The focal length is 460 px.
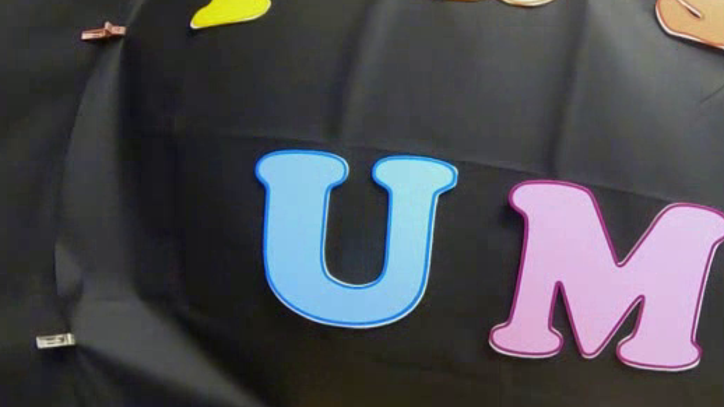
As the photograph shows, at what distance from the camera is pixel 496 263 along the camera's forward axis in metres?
0.65

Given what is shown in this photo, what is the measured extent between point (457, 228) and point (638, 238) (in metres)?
0.28

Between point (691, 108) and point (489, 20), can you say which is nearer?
point (691, 108)

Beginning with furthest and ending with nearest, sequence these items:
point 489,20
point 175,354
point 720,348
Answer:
point 175,354, point 489,20, point 720,348

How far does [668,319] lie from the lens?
0.54 metres

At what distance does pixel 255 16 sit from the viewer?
2.709ft

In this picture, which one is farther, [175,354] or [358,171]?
[175,354]

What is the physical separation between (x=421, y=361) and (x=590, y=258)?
339mm

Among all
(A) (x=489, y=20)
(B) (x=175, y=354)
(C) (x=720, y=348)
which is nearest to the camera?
(C) (x=720, y=348)

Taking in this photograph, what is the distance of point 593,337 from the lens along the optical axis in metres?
0.58

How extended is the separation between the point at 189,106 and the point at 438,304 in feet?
2.18

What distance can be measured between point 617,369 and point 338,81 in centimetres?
71.6

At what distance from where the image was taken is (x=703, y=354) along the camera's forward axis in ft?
1.70

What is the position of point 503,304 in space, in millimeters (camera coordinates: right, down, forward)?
(216, 175, 644)

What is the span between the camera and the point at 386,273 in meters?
0.70

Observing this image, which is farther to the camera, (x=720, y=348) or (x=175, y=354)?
(x=175, y=354)

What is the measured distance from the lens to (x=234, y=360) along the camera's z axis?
853 mm

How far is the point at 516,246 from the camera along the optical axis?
64.4cm

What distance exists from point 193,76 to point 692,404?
1.19 metres

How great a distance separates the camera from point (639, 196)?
58.8 cm

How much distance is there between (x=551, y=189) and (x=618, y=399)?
1.355ft

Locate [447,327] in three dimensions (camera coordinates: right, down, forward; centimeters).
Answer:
(13.3, 22.4, 67.6)

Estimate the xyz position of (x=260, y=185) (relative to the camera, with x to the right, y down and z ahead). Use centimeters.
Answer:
(-18.2, -4.2, 78.7)
